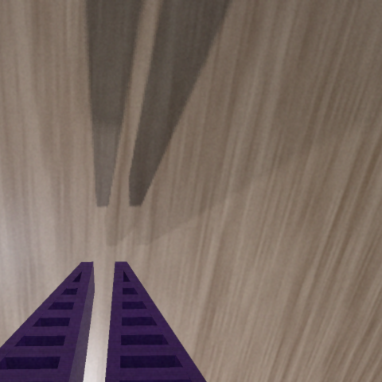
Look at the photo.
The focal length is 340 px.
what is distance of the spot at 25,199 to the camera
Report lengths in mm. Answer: about 129 millimetres
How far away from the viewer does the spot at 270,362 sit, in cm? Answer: about 18.9 centimetres
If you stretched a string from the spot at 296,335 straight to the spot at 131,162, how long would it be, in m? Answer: about 0.125 metres
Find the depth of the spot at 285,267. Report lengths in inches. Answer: about 6.5 inches
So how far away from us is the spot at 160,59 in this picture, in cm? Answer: about 11.8 centimetres
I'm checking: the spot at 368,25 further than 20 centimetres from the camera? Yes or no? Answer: no
